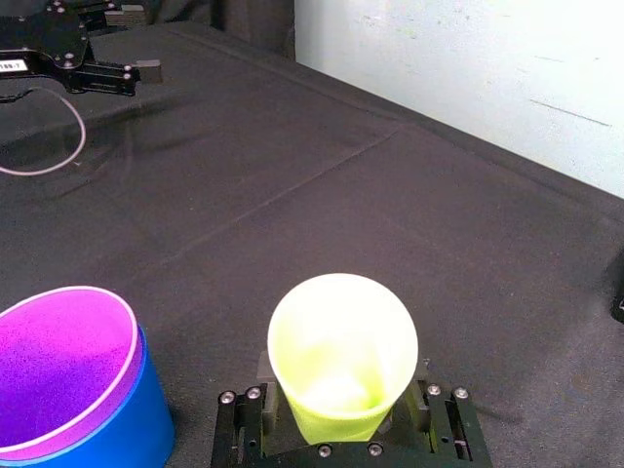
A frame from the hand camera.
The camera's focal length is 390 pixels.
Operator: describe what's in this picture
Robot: A black gripper holds a yellow-green cup over a dark cloth-covered surface, with nested pink and blue cups at left, another robot arm at upper left and a white panel behind.
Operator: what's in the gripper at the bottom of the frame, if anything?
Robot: a yellow-green cup
Operator: Depth ordering question: the spot at pixel x=449, y=355 in front of the cup at pixel x=341, y=352 relative to the camera?
Robot: No.
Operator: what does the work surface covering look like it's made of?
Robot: dark fabric
Operator: Report the depth value at the spot at pixel x=482, y=305.
Robot: 0.271m.
